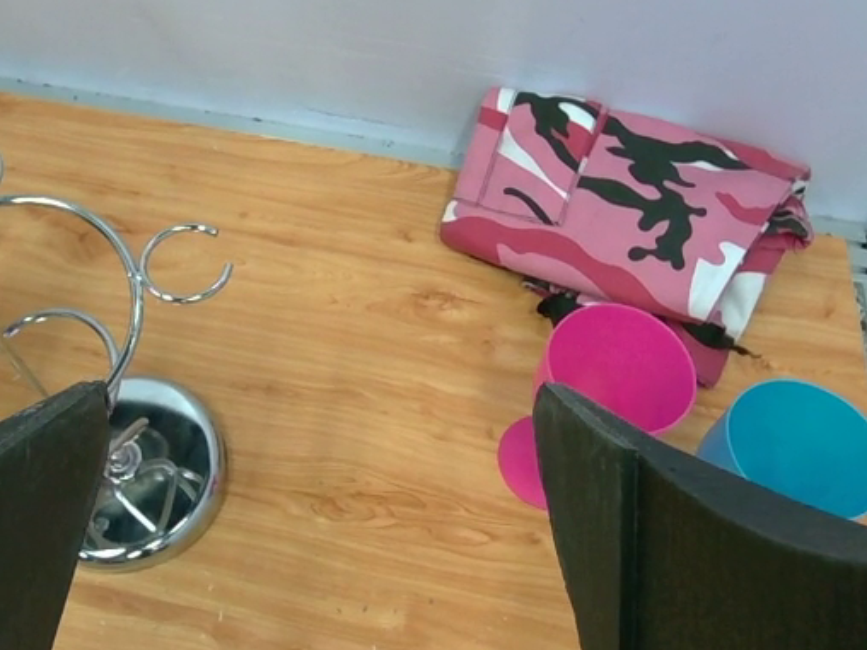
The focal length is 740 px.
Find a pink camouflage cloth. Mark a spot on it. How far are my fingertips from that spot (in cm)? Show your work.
Where the fingertips would meet: at (318, 402), depth ~ 14.9 cm
Pink camouflage cloth: at (639, 212), depth ~ 58.4 cm
Ahead = object depth - fingertip depth = 58.4 - 14.9 = 43.5 cm
Right of the fingertips ~ 23.8 cm
Down from the fingertips ~ -9.4 cm
Distance = sqrt(ahead**2 + right**2 + down**2) = sqrt(43.5**2 + 23.8**2 + (-9.4)**2) = 50.5 cm
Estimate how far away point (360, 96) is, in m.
0.703
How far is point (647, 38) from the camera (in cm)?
58.5
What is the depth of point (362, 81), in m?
0.686
